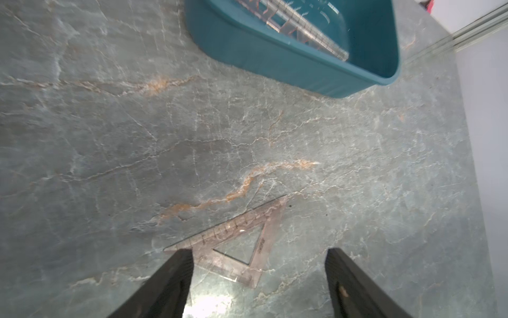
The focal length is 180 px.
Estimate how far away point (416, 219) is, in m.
0.290
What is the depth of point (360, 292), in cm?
6.6
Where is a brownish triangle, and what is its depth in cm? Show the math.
Location: (228, 230)
Edge pixels: (225, 221), (255, 287)
Span in pixels = √((255 - 225)² + (287 - 221)²) = 72 px
Physical span ≈ 6.4 cm
Depth = focal length × physical span / span in pixels = 180 × 6.4 / 72 = 16.0 cm
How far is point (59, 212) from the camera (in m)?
0.117
